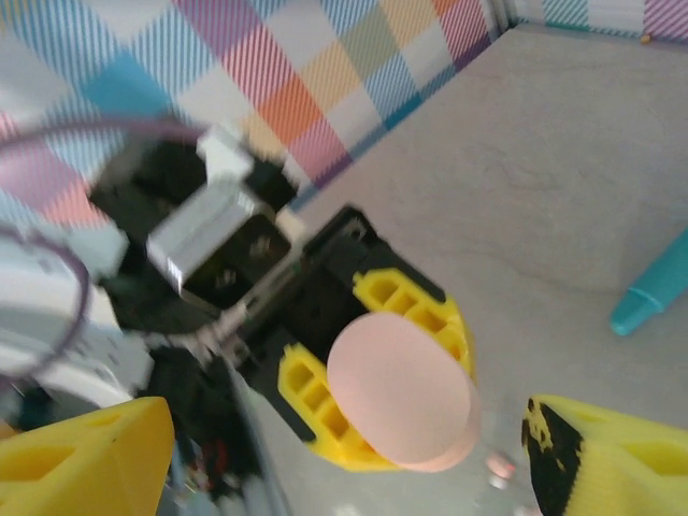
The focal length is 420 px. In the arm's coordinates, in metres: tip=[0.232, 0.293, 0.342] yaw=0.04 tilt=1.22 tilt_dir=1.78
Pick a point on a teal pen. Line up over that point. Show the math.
Teal pen: at (662, 282)
Spot straight below the gripper: (431, 483)
Gap right in the picture ≈ 0.163 m
Gap up in the picture ≈ 0.186 m
Picture right, in the arm's axes = (cos(yaw), sin(yaw)) = (cos(0.04), sin(0.04)) = (0.999, 0.040)
Picture up, in the arm's axes = (-sin(yaw), cos(yaw)) = (-0.040, 0.999)
Move = gap right × picture right + gap up × picture up = 0.163 × (0.999, 0.040) + 0.186 × (-0.040, 0.999) = (0.155, 0.192) m
Goal = tip + move = (0.232, 0.293) + (0.155, 0.192) = (0.387, 0.485) m
Distance to move = √(0.155² + 0.192²) = 0.247 m
Already lined up (within 0.02 m)? 0.247 ≥ 0.02, so no
